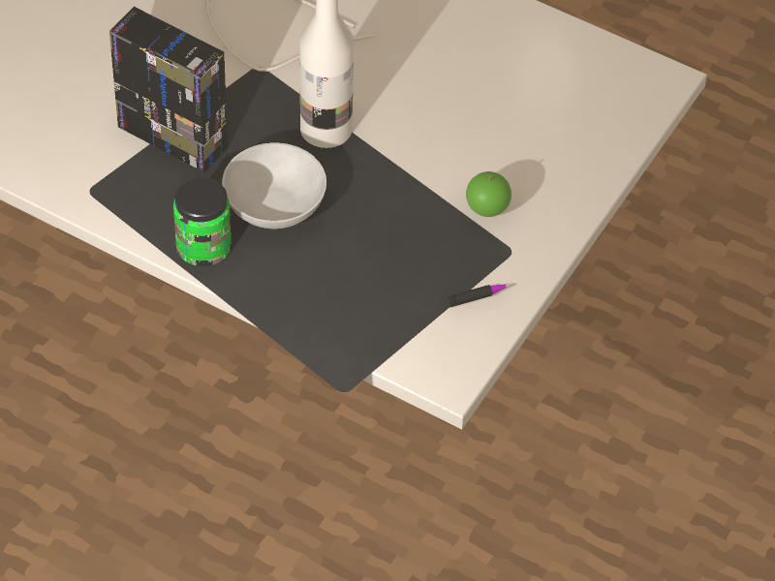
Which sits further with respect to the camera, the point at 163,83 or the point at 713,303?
the point at 713,303

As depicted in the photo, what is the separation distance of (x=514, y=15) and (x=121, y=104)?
63.2 centimetres

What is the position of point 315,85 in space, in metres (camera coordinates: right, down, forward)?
(-0.102, -0.290, 3.555)

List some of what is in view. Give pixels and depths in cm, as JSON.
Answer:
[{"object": "jar", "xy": [201, 222], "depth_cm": 344.0}, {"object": "marker", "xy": [474, 294], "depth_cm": 347.7}]

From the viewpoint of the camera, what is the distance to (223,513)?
4355mm

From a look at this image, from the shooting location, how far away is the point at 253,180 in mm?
3600

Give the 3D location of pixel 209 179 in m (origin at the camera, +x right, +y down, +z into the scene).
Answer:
(-0.245, -0.153, 3.467)

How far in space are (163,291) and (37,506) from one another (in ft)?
1.682

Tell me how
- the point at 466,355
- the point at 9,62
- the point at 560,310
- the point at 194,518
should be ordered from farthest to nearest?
1. the point at 560,310
2. the point at 194,518
3. the point at 9,62
4. the point at 466,355

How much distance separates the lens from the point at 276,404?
4.500 metres

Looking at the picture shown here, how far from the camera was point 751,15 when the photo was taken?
512.5 cm

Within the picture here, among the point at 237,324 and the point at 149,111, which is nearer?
the point at 149,111

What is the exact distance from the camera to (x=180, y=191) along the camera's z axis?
345.3 centimetres

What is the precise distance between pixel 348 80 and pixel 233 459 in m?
1.067

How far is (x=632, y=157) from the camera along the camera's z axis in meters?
3.659

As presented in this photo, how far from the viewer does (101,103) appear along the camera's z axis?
3699 mm

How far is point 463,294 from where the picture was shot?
136.82 inches

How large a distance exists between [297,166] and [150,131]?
0.221 m
